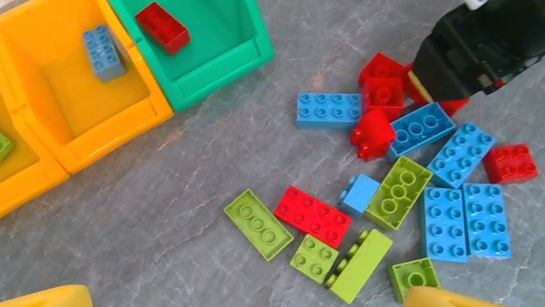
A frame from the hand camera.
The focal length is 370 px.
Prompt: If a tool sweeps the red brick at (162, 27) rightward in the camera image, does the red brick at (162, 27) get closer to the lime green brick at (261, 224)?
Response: Yes

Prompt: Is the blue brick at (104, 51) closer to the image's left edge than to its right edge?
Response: Yes

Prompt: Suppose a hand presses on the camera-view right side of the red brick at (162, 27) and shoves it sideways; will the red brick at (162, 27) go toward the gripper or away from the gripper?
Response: Away from the gripper

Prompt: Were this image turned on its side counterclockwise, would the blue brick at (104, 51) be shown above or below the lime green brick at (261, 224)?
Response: Below

